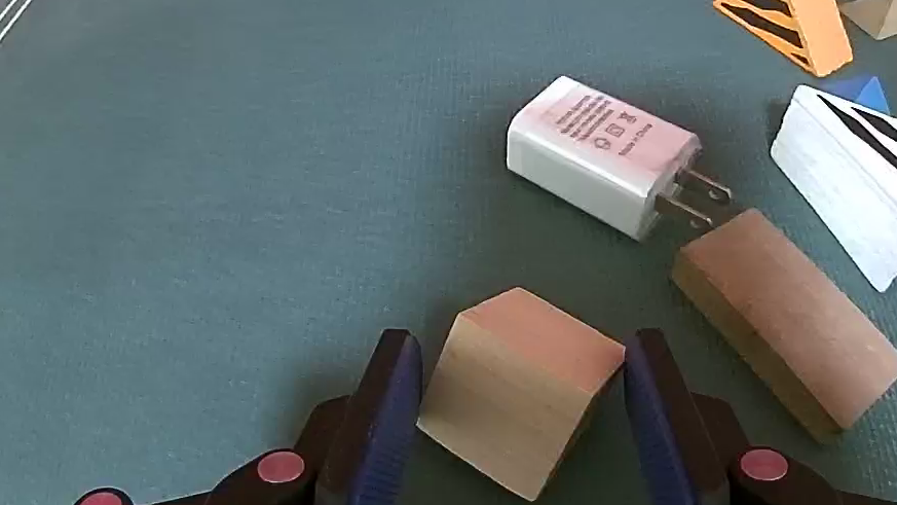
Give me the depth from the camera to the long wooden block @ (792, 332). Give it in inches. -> 5.2 in.
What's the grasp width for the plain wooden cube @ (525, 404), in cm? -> 2.9 cm.
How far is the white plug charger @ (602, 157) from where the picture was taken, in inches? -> 6.2 in.
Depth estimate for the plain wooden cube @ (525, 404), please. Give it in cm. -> 11.0 cm.
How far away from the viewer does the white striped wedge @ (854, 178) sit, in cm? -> 15.7 cm.
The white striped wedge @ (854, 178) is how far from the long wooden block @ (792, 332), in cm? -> 5.1 cm.
